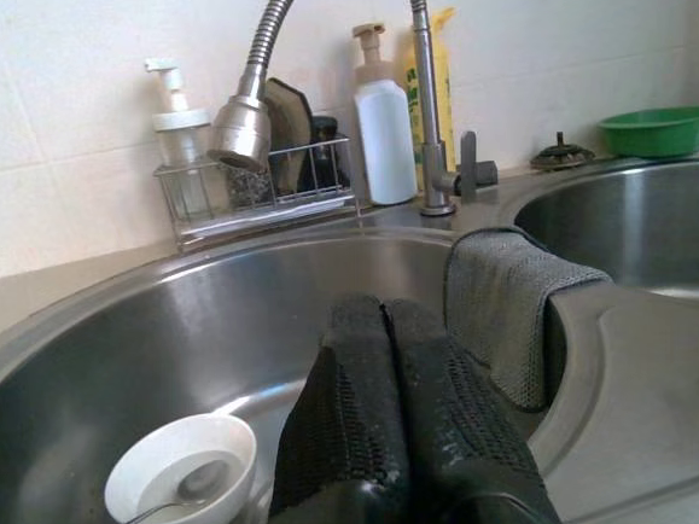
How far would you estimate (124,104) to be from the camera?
0.49 meters

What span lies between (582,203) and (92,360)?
0.51 m

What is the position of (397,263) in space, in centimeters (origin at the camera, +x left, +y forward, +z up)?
(-4.5, 45.5, -0.2)

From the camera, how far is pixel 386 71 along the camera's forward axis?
51.0 centimetres

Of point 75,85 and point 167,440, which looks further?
point 75,85

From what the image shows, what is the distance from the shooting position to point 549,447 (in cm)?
17.8

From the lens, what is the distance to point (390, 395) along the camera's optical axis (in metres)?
0.06

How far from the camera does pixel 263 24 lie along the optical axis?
320 mm

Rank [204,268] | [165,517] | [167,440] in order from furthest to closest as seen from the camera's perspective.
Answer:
[204,268]
[167,440]
[165,517]

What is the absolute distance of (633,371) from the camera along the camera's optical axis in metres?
0.21

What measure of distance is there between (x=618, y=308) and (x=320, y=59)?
0.40m

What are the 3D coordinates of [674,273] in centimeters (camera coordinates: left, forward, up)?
(-37.3, 55.6, -1.3)

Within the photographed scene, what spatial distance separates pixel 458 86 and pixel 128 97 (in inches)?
14.36

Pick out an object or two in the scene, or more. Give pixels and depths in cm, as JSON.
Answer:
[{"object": "single spoon", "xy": [205, 478], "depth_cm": 38.5}]

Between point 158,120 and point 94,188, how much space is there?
112 millimetres

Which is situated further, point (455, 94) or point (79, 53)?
point (455, 94)

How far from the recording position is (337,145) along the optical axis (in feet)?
1.66

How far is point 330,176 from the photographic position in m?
0.51
